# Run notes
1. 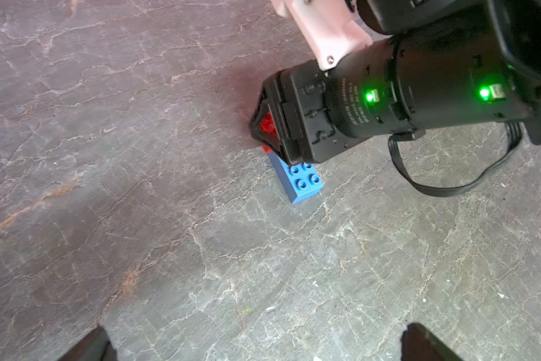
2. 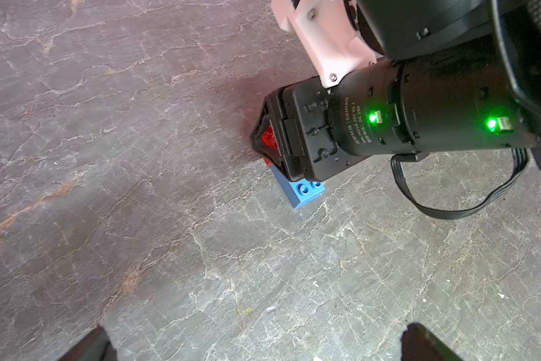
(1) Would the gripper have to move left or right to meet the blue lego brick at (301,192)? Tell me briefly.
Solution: Easy: right.
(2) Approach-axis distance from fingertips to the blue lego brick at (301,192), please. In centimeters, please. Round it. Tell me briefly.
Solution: That'd be 18 centimetres.
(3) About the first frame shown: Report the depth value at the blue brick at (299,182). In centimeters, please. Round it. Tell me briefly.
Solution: The camera is 29 centimetres from the blue brick at (299,182).
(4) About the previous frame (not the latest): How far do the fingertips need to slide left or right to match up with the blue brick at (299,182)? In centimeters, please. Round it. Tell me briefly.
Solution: Estimate: 4 centimetres to the right.
